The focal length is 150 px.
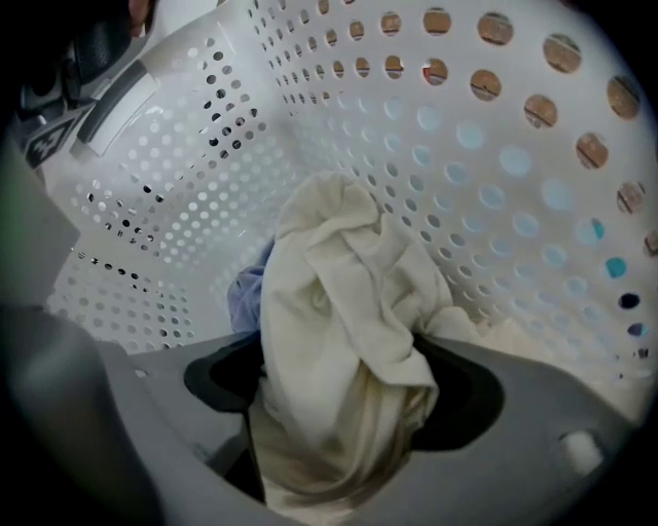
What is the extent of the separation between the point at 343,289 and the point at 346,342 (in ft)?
0.083

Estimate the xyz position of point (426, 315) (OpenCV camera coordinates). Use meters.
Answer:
(0.049, 0.030, 0.072)

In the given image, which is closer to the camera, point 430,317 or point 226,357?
point 226,357

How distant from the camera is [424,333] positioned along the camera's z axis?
0.073 m

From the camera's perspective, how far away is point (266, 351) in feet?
0.205

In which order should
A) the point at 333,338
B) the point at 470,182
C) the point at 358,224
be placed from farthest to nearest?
the point at 358,224 > the point at 333,338 > the point at 470,182

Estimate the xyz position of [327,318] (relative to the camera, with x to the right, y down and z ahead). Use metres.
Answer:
(-0.003, 0.029, 0.073)

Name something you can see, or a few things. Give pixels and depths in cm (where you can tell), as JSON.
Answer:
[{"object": "basket wall", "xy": [495, 134]}, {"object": "bunched cream cloth", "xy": [338, 307], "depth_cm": 7.2}, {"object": "bluish garment", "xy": [247, 297]}]

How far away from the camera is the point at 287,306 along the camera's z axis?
7.0 centimetres

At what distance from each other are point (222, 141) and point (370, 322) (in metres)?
0.191

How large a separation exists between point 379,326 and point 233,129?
7.67 inches

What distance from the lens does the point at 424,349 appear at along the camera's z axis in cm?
6.3

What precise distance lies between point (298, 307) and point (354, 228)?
5.5cm

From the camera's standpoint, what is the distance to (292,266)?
80mm

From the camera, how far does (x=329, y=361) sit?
61mm

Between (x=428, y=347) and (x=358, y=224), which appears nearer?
(x=428, y=347)

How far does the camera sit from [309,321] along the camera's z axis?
0.231 ft

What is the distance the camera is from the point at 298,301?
0.072m
